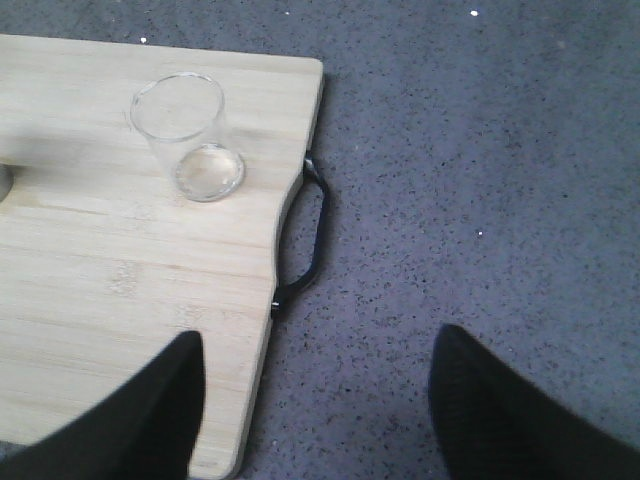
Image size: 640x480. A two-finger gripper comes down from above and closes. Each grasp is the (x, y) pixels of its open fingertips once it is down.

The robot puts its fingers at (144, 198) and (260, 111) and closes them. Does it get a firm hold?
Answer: Yes

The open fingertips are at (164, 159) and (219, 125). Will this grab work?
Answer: No

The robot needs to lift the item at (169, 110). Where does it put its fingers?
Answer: [[129, 162], [250, 122]]

